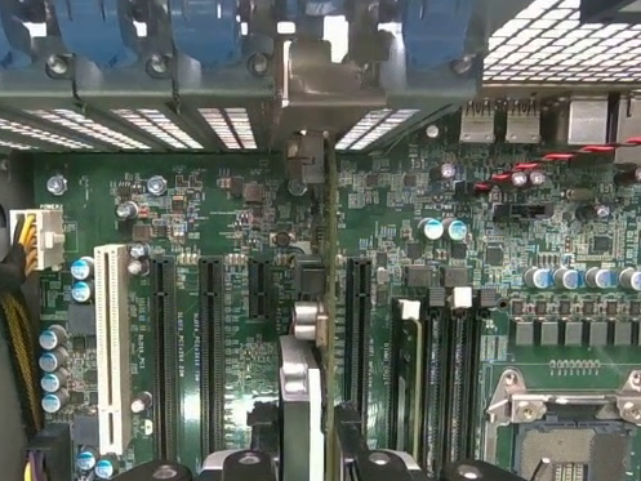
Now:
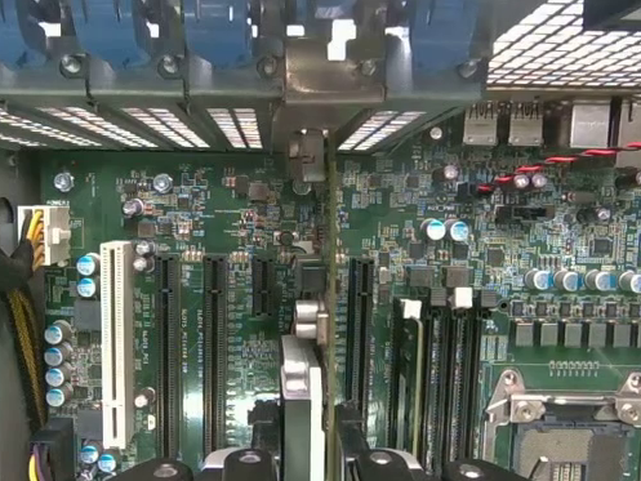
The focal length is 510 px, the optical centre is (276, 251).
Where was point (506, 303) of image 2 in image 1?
[505, 302]
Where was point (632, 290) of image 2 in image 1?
[633, 288]
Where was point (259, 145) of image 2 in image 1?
[254, 145]
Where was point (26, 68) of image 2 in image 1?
[11, 70]
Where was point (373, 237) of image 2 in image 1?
[370, 237]
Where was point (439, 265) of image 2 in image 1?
[437, 264]
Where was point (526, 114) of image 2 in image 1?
[523, 110]
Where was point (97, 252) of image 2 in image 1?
[91, 255]
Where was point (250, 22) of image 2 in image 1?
[240, 19]
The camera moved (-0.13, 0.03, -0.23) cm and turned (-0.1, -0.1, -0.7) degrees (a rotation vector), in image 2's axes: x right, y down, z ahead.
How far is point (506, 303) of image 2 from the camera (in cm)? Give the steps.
Same point in image 1: (505, 302)
Lens distortion: small
Without the rotation = (505, 302) rotated by (0.1, 0.1, 0.7) degrees = (505, 304)
Parallax in x = 505 - 506 = -1 px, too small to triangulate
Depth by eye: about 21.9 cm
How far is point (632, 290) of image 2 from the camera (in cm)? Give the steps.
Same point in image 1: (633, 288)
Lens distortion: small
Without the rotation = (633, 288) rotated by (0.1, 0.1, 0.7) degrees = (634, 292)
Parallax in x = 634 - 632 = 2 px, too small to triangulate
Depth by eye: about 21.2 cm
